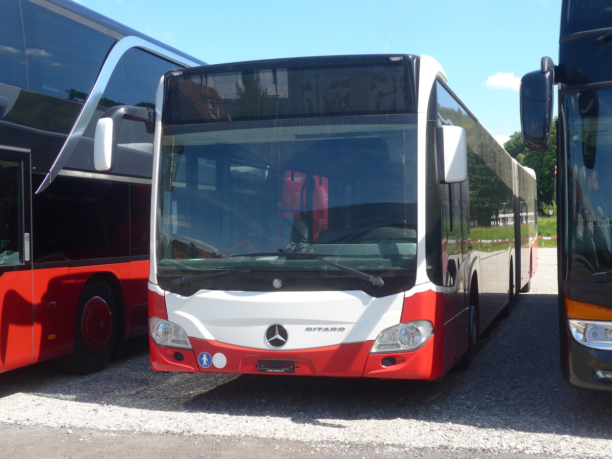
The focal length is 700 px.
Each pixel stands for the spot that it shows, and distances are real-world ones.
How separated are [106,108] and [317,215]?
3970mm

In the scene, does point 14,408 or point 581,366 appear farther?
point 14,408

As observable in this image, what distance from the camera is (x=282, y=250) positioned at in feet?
18.9

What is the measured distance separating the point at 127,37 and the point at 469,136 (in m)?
4.59

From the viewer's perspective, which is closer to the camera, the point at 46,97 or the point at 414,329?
the point at 414,329

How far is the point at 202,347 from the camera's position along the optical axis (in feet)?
19.3

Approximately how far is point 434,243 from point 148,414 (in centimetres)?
285

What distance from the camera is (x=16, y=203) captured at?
6.93 metres

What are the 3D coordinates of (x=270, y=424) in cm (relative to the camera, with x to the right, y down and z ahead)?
(-29, 158, 573)

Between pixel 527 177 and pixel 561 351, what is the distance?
11632 millimetres

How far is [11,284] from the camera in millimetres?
6801

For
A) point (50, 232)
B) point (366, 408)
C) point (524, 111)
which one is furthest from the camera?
point (50, 232)

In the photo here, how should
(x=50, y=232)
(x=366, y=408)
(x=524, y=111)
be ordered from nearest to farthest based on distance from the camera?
1. (x=524, y=111)
2. (x=366, y=408)
3. (x=50, y=232)

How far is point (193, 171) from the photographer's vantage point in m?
6.12

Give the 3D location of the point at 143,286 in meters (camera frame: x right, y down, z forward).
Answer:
(-2.11, 0.74, 9.12)

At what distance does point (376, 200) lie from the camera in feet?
18.6

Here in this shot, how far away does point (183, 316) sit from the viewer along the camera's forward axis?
19.5ft

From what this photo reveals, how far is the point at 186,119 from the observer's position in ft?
20.5

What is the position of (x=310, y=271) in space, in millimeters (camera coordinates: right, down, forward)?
(39, 333, 5637)

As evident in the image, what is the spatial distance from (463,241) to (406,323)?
1869 mm

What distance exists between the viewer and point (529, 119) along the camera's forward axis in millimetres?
5191

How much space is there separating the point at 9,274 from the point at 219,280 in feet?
7.62

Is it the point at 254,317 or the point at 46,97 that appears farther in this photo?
the point at 46,97
